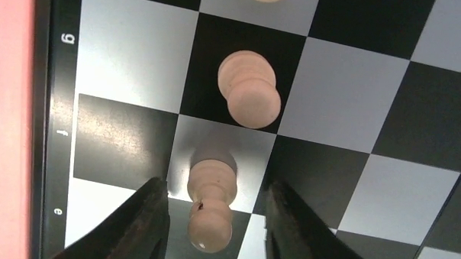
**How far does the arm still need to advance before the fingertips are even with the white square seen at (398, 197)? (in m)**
0.005 meters

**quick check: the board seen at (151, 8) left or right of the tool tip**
left

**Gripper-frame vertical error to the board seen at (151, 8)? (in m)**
0.056 meters up

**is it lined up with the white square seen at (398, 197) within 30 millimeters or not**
no

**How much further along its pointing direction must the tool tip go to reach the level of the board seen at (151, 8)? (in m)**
0.014 meters

